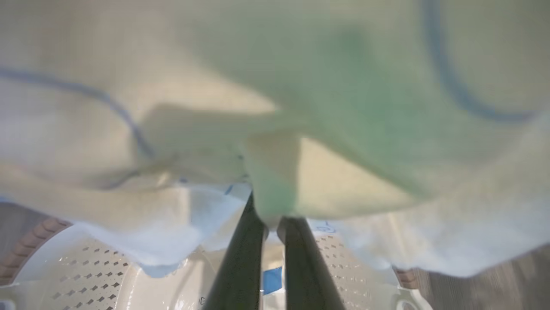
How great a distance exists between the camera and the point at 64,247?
0.590ft

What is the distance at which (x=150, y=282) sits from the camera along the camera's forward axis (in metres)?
0.224

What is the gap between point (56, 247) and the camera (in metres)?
0.175
